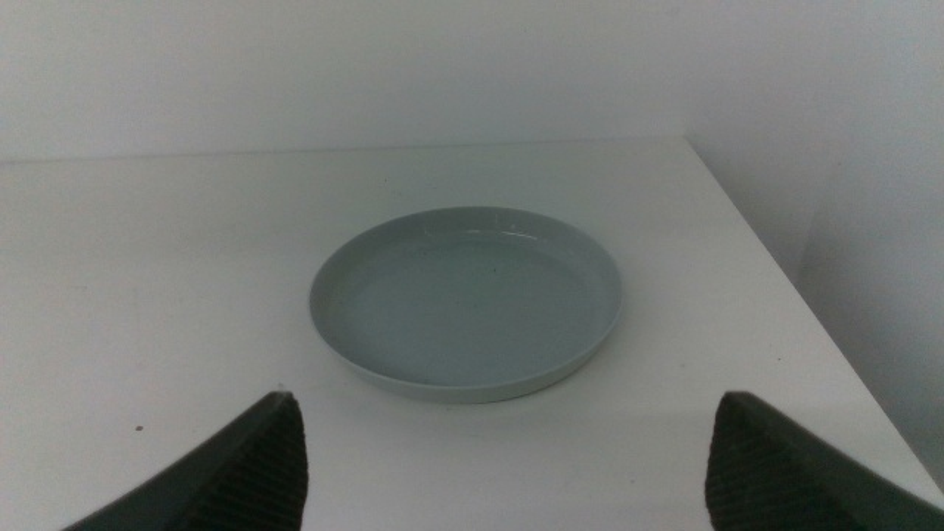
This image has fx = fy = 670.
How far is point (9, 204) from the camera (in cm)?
53.1
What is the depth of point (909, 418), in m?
0.525
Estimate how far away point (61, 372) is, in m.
0.366
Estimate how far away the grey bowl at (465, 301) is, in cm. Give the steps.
Physical size ≈ 17.9 cm
Opposite edges: (310, 305), (620, 305)
Apparent size = 620 - 310 = 310 px
Distance = focal length · physical size / apparent size = 670 · 17.9 / 310 = 38.7 cm
